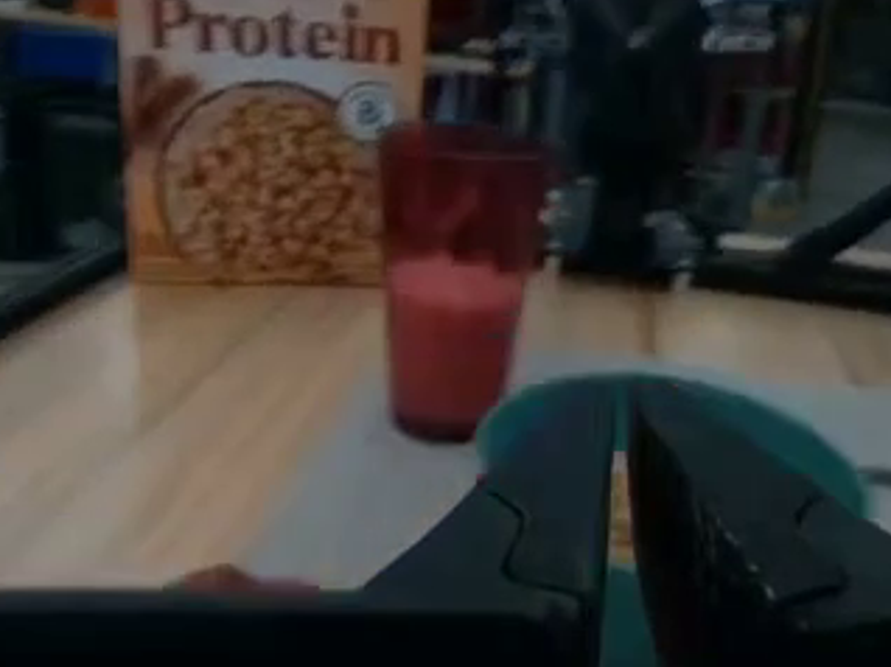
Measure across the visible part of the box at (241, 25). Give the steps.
True size ≈ 20.0 cm
Edges: (120, 23), (425, 30)
Apparent size = sqrt((425 - 120)^2 + (30 - 23)^2) = 305 px
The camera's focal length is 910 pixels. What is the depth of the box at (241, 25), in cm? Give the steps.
Depth = focal length * true size / apparent size = 910 * 20.0 / 305 = 59.7 cm
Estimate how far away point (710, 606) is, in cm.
7.5
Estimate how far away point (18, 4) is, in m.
3.01
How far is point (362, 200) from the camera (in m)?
0.67
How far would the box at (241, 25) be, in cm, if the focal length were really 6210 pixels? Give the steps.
Depth = focal length * true size / apparent size = 6210 * 20.0 / 305 = 407.2 cm
